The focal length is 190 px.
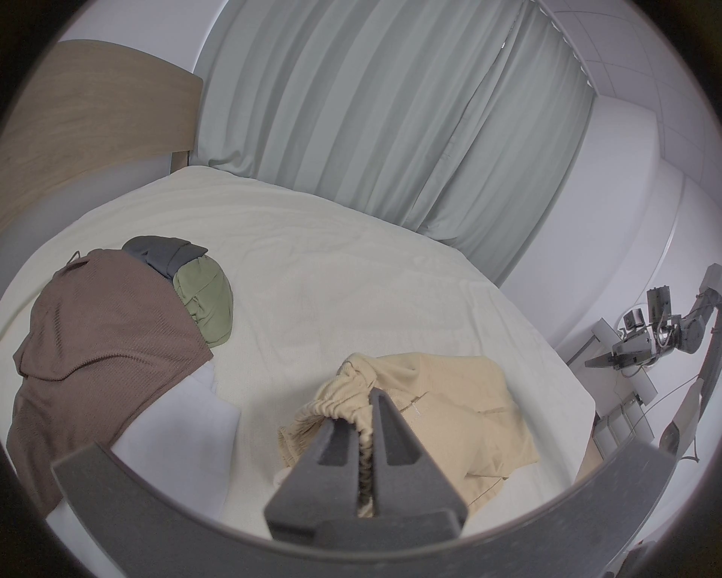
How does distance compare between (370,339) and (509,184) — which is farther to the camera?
(509,184)

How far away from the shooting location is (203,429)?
120 millimetres

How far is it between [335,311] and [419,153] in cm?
116.7

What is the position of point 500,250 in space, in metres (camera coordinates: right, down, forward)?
(1.308, -0.366, 1.567)

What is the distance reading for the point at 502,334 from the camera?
56.6 cm

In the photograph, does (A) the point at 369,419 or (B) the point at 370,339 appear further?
(B) the point at 370,339

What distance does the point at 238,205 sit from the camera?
1.798 feet

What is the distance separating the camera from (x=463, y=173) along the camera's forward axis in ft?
3.653

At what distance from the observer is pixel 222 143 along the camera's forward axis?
70.6cm

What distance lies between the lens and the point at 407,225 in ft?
4.292

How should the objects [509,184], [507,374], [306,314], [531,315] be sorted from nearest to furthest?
1. [306,314]
2. [507,374]
3. [509,184]
4. [531,315]

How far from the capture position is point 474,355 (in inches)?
16.03

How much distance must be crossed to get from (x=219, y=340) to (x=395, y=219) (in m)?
1.289

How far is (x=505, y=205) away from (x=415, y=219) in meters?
0.830

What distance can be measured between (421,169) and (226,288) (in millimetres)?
1281

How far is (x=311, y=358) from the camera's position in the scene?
0.260 metres

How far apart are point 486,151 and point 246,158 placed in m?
1.506

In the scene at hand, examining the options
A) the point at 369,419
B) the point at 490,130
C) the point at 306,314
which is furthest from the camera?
the point at 490,130

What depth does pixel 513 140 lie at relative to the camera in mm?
955

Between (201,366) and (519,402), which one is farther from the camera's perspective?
(519,402)

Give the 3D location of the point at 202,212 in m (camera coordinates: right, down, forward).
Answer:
(-0.439, -0.215, 0.425)

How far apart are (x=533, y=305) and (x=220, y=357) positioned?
2179 millimetres

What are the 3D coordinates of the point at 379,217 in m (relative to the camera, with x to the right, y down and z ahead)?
(0.123, -0.486, 1.271)
